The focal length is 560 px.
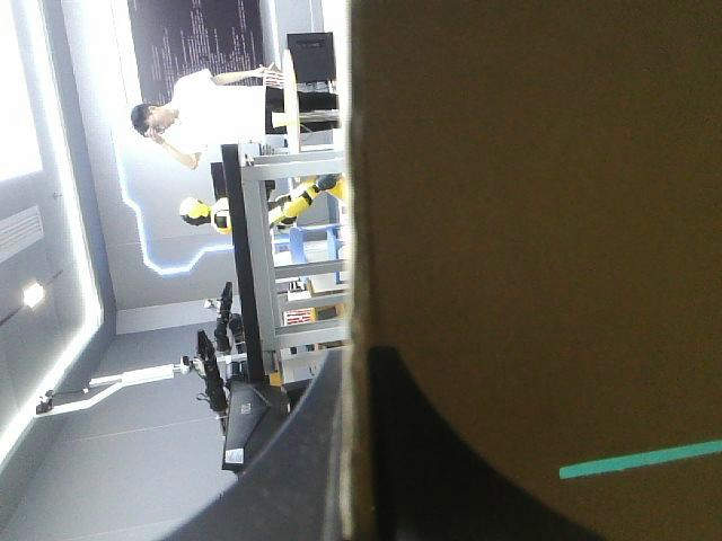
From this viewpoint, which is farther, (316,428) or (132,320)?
(132,320)

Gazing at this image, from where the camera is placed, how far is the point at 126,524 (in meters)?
3.357

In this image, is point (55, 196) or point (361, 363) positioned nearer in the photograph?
point (361, 363)

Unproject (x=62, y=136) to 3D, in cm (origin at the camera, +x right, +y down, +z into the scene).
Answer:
(-238.9, -86.3, 458.0)

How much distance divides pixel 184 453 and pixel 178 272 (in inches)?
76.21

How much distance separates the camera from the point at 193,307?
550.0 centimetres

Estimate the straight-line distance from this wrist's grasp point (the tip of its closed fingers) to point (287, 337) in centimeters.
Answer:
194.3

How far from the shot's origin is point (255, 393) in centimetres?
176.9

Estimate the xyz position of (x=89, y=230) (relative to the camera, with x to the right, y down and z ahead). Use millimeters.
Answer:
(-2352, -109, 4957)

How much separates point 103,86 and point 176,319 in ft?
7.241

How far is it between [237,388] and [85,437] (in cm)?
288.4

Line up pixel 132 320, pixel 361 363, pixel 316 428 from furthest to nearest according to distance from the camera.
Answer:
pixel 132 320
pixel 361 363
pixel 316 428

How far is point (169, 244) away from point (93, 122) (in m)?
1.238

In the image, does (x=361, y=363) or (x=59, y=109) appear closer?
(x=361, y=363)

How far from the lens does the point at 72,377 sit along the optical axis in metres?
4.654

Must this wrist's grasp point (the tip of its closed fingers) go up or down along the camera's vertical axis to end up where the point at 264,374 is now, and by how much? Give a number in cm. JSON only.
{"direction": "down", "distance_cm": 42.2}

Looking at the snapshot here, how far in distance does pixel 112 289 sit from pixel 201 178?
1.390 meters

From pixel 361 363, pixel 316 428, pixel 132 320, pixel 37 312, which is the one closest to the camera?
pixel 316 428

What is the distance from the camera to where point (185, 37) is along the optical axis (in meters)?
4.521

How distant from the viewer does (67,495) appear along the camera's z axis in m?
3.572

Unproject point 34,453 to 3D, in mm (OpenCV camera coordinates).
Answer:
(-2189, 1438, 3833)

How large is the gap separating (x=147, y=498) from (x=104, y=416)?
39.81 inches

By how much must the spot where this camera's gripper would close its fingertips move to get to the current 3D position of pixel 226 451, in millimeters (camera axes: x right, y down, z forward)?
(-327, 491, 1283)

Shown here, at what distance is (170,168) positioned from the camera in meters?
5.017

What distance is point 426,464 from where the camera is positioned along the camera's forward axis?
2.91 inches

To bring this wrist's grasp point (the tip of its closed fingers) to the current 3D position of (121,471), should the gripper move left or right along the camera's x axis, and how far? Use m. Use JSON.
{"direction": "left", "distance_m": 1.564}

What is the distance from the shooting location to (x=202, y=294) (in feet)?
17.796
